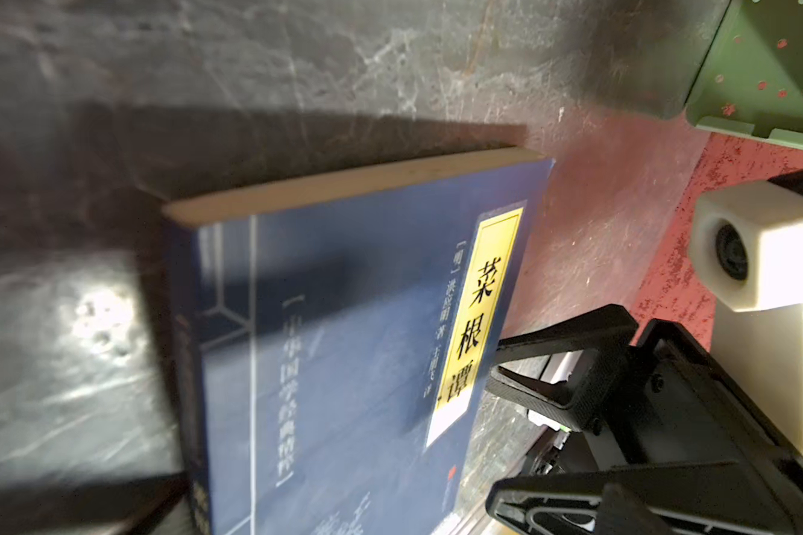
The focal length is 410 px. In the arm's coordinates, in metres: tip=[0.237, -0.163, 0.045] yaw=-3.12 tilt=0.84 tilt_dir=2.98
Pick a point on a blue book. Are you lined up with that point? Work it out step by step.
Blue book: pixel (343, 279)
Spot straight below the gripper: (334, 446)
Gap right in the image: about 0.007 m
Gap up in the image: about 0.048 m
Image right, in the arm's axes = (cos(yaw), sin(yaw)) = (cos(-3.12), sin(-3.12)) = (-1.000, -0.022)
Image up, in the arm's axes = (-sin(yaw), cos(yaw)) = (0.022, -1.000)
Move = gap right * image right + gap up * image up = 0.007 * (-1.000, -0.022) + 0.048 * (0.022, -1.000) = (-0.006, -0.048) m
Goal = tip + move = (0.237, -0.163) + (-0.006, -0.048) = (0.231, -0.211) m
Distance to move = sqrt((-0.006)^2 + (-0.048)^2) = 0.048 m
Lined up (within 0.02 m)? 0.048 >= 0.02, so no
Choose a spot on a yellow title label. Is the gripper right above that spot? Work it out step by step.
Yellow title label: pixel (496, 232)
Spot straight below the gripper: (334, 446)
Gap right in the image: about 0.073 m
Gap up in the image: about 0.030 m
Image right, in the arm's axes = (cos(yaw), sin(yaw)) = (cos(-3.12), sin(-3.12)) = (-1.000, -0.022)
Image up, in the arm's axes = (-sin(yaw), cos(yaw)) = (0.022, -1.000)
Move = gap right * image right + gap up * image up = 0.073 * (-1.000, -0.022) + 0.030 * (0.022, -1.000) = (-0.072, -0.032) m
Goal = tip + move = (0.237, -0.163) + (-0.072, -0.032) = (0.165, -0.195) m
Distance to move = sqrt((-0.072)^2 + (-0.032)^2) = 0.079 m
Lined up (within 0.02 m)? 0.079 >= 0.02, so no
